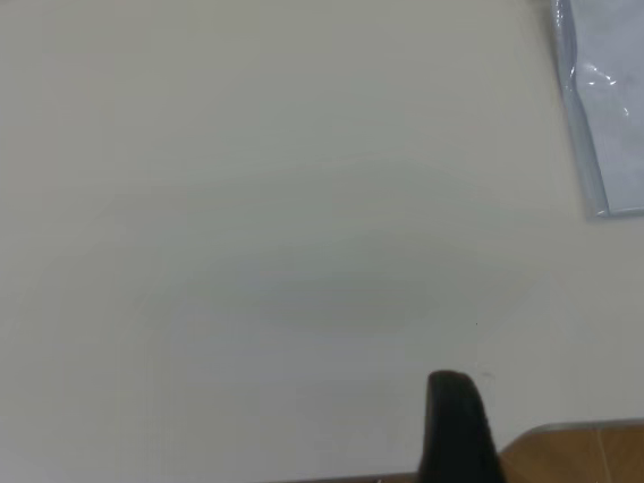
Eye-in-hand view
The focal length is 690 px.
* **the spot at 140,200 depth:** 0.52 metres
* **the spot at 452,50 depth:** 0.57 metres
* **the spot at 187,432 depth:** 0.44 metres
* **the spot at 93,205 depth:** 0.51 metres
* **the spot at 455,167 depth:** 0.52 metres
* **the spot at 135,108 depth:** 0.55 metres
